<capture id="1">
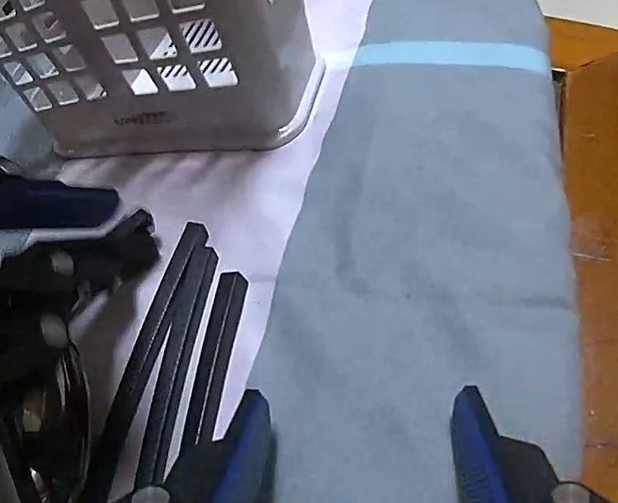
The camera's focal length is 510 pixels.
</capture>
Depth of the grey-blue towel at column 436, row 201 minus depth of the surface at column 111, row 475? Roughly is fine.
~24 millimeters
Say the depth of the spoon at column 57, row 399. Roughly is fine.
~137 millimeters
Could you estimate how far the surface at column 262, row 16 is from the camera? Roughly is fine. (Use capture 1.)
~158 millimeters
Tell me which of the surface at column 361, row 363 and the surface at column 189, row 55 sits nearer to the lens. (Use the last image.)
the surface at column 361, row 363
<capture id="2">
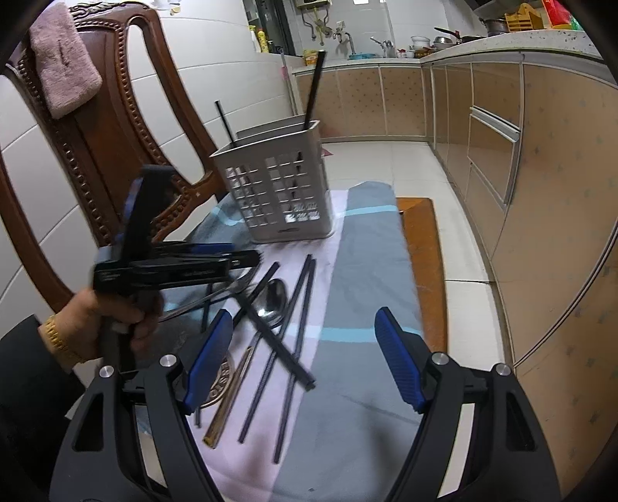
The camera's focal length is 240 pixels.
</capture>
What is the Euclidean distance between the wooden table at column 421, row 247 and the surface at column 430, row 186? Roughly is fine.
~1174 millimeters
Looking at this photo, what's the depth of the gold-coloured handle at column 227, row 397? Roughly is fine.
~186 millimeters
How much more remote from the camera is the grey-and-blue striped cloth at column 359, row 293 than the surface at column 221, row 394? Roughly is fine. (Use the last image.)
~59 millimeters
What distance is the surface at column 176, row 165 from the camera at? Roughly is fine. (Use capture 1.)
~208 millimeters
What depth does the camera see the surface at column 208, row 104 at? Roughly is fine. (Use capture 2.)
~908 millimeters
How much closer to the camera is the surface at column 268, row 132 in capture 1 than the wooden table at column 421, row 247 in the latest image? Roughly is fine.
94 millimeters
